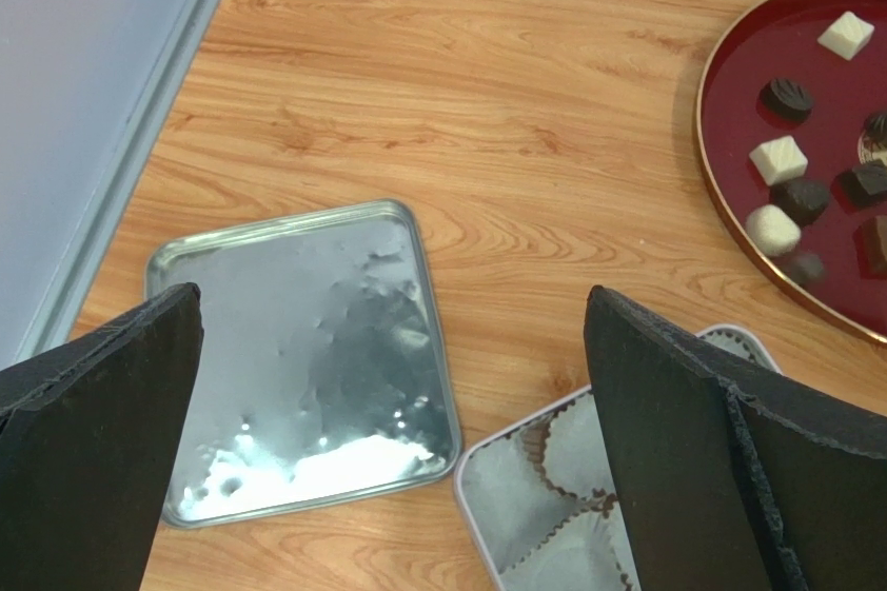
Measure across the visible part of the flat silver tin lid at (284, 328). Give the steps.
True size ≈ 18.9 cm
Endpoints: (265, 220), (317, 504)
Size in pixels = sqrt((317 - 265)^2 + (504 - 220)^2) = 289 px
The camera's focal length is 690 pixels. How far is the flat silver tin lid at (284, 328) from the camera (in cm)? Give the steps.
Distance = focal length * true size / size in pixels = 690 * 18.9 / 289 = 45.1 cm
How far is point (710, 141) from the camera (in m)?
0.483
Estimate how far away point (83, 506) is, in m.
0.093
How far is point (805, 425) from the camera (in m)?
0.076
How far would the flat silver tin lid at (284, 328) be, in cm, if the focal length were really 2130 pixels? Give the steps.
Distance = focal length * true size / size in pixels = 2130 * 18.9 / 289 = 139.3 cm
